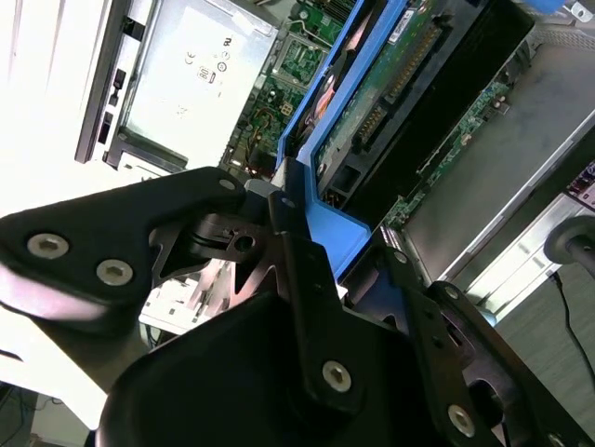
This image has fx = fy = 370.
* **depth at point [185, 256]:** 102 mm
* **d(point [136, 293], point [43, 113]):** 479 mm
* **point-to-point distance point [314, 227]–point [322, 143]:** 46 mm
